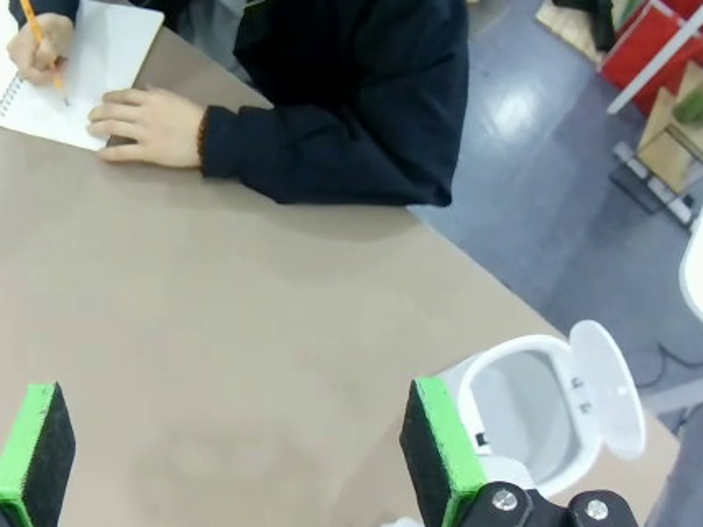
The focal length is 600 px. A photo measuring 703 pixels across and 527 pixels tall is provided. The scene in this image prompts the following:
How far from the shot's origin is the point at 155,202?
0.604 metres

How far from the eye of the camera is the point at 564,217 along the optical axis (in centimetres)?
179.8

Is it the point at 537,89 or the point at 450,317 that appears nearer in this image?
the point at 450,317

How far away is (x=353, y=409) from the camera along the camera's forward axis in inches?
22.76

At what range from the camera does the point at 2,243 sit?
0.554 meters

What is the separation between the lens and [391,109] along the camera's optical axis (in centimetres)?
59.4

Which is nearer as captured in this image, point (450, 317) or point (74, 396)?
point (74, 396)

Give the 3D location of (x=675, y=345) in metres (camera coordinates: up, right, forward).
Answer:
(-0.263, 1.051, 1.729)

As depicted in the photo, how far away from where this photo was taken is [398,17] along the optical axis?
555 millimetres

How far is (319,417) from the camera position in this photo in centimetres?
56.8

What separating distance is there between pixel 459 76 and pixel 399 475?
1.352ft

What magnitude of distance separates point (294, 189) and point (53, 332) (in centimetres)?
28.5

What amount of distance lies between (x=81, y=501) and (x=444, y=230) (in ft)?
4.395

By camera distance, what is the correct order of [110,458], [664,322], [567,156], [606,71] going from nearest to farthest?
1. [110,458]
2. [664,322]
3. [567,156]
4. [606,71]

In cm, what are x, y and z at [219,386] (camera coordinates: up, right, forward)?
(-11.9, -12.6, 55.8)

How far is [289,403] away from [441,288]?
202 mm

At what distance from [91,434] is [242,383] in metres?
0.156

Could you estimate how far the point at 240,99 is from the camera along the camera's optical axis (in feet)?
2.185

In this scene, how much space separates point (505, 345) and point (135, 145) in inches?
16.35

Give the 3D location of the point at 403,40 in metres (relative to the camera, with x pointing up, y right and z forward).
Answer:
(0.221, 0.054, 0.566)

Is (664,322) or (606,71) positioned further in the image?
(606,71)

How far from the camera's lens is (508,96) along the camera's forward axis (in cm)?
191.9

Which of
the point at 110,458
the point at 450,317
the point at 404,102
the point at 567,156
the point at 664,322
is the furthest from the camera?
the point at 567,156
